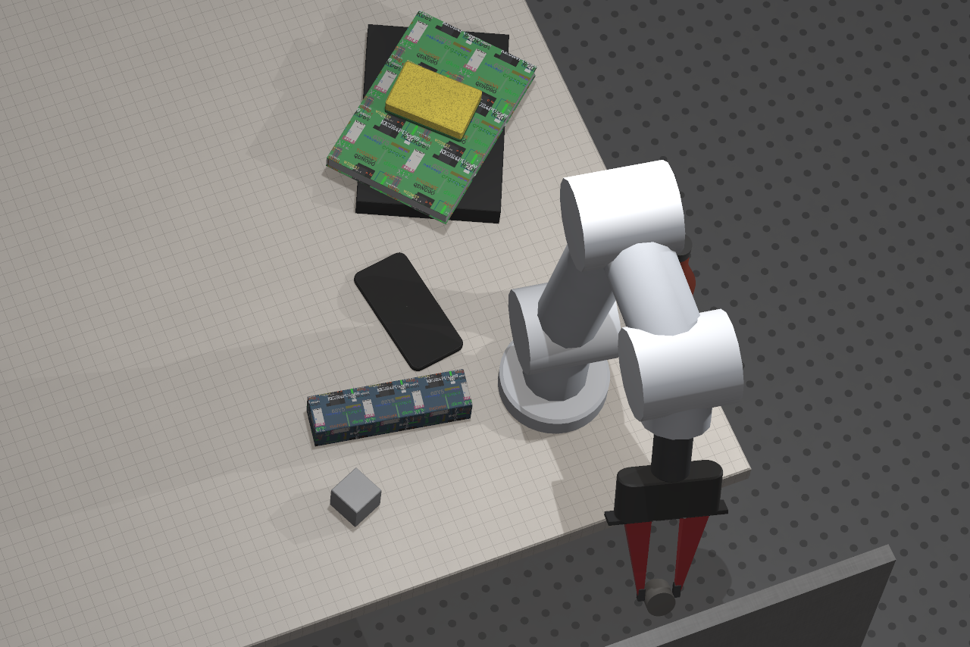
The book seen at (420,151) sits 4.90 m from the camera.
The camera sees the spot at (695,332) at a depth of 4.24 m.
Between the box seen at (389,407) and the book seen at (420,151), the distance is 0.34 m.
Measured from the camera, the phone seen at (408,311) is 4.85 m away.
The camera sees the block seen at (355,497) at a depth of 4.70 m.
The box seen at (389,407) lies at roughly 4.76 m from the camera.
